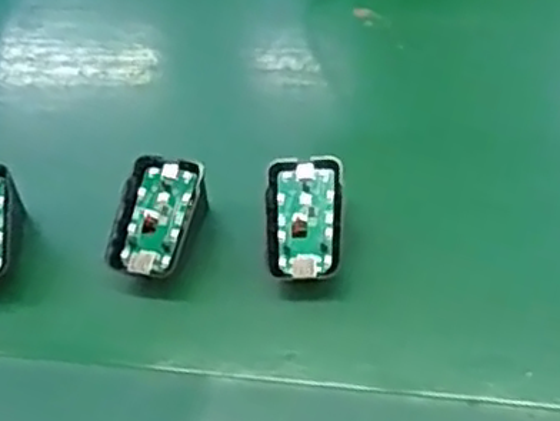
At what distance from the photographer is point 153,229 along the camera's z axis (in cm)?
47.4

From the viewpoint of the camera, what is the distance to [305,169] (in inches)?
18.05

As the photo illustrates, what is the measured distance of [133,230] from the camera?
0.477m

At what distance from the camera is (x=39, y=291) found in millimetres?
506

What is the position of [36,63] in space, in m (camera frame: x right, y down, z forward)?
(-0.173, -0.107, 0.615)

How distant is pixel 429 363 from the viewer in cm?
42.8

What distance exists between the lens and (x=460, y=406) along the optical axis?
384 mm

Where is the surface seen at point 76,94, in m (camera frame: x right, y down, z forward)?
(-0.140, -0.082, 0.594)

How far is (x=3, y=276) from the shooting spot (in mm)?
506

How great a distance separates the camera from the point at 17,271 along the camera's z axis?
510 mm

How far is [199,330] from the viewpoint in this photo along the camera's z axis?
47.4 cm

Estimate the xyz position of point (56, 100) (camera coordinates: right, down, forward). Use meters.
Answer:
(-0.153, -0.078, 0.592)

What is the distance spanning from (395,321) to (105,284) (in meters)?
0.175
